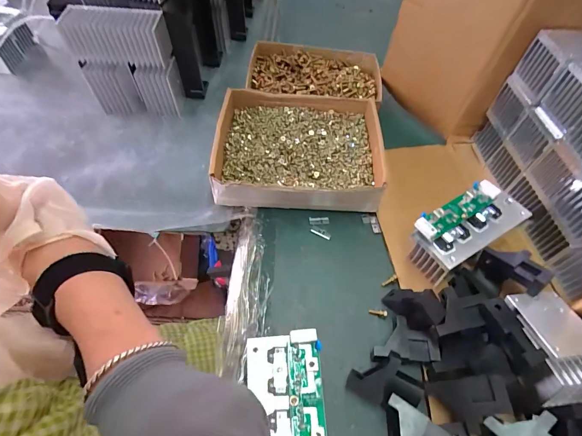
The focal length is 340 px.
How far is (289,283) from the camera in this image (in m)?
0.38

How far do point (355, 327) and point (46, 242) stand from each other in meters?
0.29

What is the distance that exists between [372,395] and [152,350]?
0.20m

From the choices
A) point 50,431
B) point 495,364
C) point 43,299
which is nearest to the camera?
point 50,431

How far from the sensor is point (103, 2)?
0.50 metres

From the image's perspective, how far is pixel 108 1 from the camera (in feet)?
1.65

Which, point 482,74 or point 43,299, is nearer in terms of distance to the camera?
point 43,299

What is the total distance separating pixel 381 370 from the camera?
0.30 metres

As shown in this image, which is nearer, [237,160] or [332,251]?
[332,251]

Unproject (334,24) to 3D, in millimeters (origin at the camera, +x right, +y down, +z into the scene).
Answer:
(115, -506, 908)

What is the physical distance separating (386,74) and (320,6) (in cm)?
45.0

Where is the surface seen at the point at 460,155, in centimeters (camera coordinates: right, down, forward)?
(26.1, -9.5, 51.1)

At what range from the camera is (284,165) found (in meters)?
0.46

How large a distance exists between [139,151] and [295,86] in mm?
250

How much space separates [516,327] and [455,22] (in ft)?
1.20

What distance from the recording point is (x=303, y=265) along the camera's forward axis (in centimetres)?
39.0

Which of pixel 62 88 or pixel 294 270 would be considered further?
pixel 62 88

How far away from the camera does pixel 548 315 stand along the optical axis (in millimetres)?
318

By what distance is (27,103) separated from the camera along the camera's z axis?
573 mm

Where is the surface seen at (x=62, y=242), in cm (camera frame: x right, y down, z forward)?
(-18.1, 2.0, 27.4)

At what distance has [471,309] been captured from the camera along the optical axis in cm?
32.4

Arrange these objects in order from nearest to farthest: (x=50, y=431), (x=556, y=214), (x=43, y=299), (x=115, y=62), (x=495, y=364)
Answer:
(x=50, y=431) → (x=43, y=299) → (x=495, y=364) → (x=556, y=214) → (x=115, y=62)

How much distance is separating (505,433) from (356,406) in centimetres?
12.3
